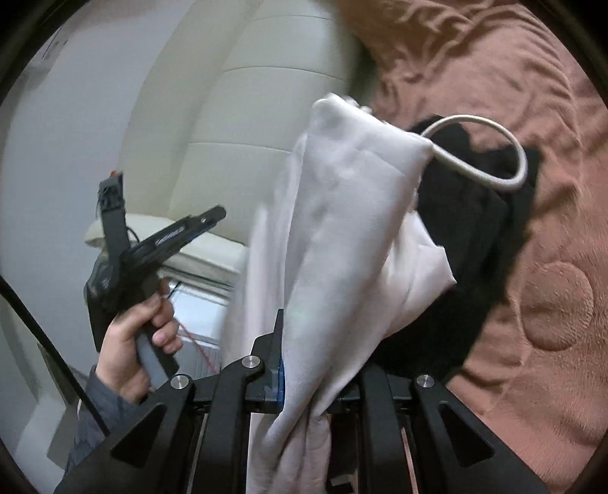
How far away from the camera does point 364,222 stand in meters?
0.062

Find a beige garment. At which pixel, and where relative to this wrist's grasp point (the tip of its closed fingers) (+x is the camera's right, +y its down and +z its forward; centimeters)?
(342, 236), offset (1.1, -4.3, -6.2)

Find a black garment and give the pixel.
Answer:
[490,243]

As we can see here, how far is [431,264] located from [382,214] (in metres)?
0.044

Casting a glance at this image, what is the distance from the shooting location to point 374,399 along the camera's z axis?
6.0cm

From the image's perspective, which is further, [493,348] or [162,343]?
[162,343]

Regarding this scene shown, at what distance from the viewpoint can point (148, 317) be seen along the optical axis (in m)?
0.195

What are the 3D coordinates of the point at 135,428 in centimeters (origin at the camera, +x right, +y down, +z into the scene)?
(-4.6, 4.7, 4.1)

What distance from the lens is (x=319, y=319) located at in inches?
2.74

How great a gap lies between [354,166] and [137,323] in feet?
0.766

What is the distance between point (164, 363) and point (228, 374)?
0.617 ft

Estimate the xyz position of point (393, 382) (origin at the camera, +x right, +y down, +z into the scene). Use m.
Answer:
(0.033, 0.044, 0.072)

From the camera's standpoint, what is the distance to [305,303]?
74mm

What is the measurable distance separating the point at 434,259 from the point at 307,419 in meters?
0.081

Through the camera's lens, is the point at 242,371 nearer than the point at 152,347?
Yes

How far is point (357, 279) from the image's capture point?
0.215ft

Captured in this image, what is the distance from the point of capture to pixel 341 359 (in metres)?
0.075

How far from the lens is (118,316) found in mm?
184

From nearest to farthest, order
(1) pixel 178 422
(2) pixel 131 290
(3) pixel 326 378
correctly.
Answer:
(1) pixel 178 422 < (3) pixel 326 378 < (2) pixel 131 290
